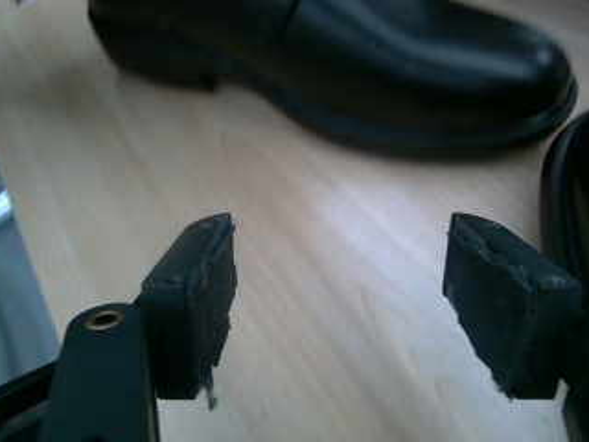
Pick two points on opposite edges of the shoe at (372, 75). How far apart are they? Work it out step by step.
Real size ≈ 25.1 cm
Edge pixels: (142, 75), (571, 75)
Apparent size = 571 - 142 = 429 px
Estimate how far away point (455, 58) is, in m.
0.17
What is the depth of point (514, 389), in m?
0.07
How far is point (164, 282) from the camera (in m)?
0.07
